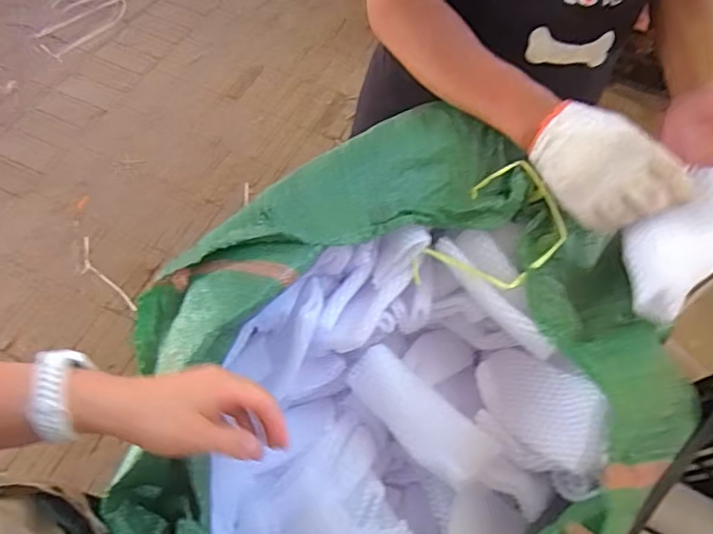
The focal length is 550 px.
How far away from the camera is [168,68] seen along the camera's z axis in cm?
201.5

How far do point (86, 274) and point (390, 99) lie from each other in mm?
1070

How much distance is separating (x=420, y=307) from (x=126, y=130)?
5.163 feet

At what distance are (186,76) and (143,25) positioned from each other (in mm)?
306

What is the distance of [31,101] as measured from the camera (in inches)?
70.24

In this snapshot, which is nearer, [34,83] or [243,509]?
[243,509]

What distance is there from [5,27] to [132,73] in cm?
46.4

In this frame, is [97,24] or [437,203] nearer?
[437,203]

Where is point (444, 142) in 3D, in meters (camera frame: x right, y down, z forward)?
(0.099, -0.141, 0.634)

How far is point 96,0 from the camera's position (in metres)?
2.065

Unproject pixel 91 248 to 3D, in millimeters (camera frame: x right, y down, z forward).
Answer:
(-774, -55, 1554)

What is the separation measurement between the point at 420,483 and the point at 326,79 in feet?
6.047

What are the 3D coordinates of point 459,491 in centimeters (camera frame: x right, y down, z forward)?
(9.8, 21.5, 53.6)

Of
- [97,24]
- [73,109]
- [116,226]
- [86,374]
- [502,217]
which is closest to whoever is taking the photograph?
[86,374]

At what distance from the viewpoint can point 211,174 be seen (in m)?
1.797

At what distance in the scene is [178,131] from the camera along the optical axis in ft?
6.140

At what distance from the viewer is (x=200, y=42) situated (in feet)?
7.056

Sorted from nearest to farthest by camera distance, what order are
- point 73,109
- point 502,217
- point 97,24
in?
1. point 502,217
2. point 73,109
3. point 97,24

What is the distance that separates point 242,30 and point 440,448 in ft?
7.017

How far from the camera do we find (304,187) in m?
0.599

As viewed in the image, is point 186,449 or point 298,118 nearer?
point 186,449

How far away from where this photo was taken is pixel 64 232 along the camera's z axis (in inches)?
61.86

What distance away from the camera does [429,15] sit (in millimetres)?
643
